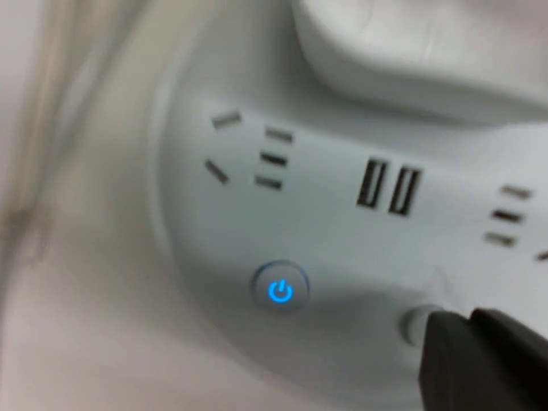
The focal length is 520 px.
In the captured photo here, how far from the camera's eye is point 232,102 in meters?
0.153

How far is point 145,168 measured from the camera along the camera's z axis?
0.582 ft

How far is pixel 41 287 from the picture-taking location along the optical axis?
19.1 centimetres

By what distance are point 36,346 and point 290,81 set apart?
13.9cm

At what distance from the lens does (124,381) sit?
19.5cm

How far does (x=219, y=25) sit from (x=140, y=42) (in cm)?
3.3

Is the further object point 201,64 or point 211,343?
point 211,343

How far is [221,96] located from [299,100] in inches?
0.91

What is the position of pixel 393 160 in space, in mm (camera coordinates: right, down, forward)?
(35, -13, 152)

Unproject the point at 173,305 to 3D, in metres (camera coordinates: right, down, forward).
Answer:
(-0.037, 0.037, 0.190)

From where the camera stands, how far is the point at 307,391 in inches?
6.68

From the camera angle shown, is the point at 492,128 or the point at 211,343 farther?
the point at 211,343

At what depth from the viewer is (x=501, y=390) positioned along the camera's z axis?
86mm

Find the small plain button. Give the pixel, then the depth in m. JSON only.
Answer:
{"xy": [414, 326], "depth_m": 0.160}

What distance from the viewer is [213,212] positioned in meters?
0.158

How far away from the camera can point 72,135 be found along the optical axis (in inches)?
6.70

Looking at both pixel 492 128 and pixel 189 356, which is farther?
pixel 189 356

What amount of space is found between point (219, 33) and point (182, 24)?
0.022 metres
